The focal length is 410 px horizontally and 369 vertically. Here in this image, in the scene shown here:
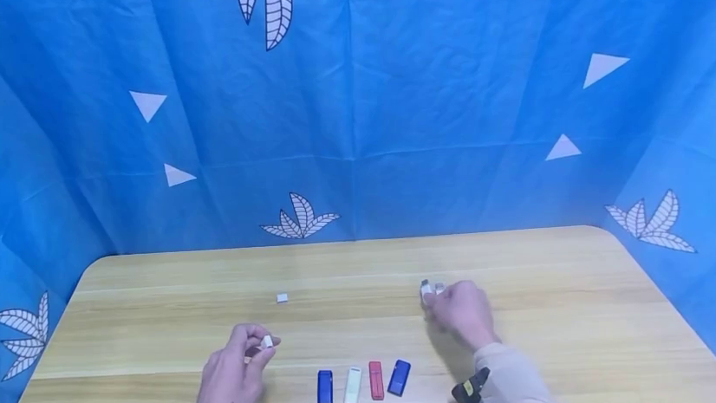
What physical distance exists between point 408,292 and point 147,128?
519 mm

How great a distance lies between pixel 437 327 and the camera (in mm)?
651

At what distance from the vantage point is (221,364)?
431 millimetres

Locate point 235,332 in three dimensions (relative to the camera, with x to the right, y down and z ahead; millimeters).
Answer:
(-145, 171, 468)

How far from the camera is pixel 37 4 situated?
0.440m

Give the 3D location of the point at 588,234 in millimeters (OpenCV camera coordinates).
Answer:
(428, 68, 838)

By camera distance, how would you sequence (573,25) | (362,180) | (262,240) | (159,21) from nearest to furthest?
(159,21) < (573,25) < (362,180) < (262,240)

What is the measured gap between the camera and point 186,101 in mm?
555

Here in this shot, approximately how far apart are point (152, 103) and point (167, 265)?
1.207ft

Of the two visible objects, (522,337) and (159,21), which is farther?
(522,337)

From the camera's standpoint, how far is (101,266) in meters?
0.745

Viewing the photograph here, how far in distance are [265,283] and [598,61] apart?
629 millimetres

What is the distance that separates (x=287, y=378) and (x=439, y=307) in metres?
0.251

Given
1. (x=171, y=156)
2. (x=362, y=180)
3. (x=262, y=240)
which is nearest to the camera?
(x=171, y=156)

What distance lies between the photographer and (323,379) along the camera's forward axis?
599 mm

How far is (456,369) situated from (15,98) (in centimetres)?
77.0

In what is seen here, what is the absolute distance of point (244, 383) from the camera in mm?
437

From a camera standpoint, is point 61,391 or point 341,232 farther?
point 341,232

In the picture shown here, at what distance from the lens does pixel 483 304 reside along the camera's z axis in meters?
0.599

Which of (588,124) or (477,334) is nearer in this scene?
(477,334)

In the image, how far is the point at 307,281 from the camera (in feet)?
2.436

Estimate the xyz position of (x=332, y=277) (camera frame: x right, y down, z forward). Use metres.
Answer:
(-0.048, 0.152, 0.746)

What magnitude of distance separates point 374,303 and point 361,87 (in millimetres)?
390
